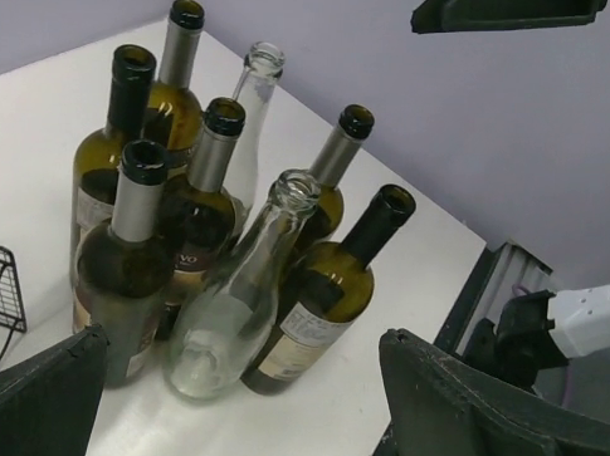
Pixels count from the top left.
Question: left or right: which way must the wine bottle at (125, 264) be moved to line up with the gripper? Format: JSON
Answer: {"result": "right"}

Question: left or right: which way does the wine bottle at (125, 264) go to reach the label at (308, 336)? Format: JSON
Answer: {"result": "right"}

Question: Compared with the wine bottle at (125, 264), is the label at (308, 336) down or up in the picture? Format: JSON
Answer: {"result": "down"}

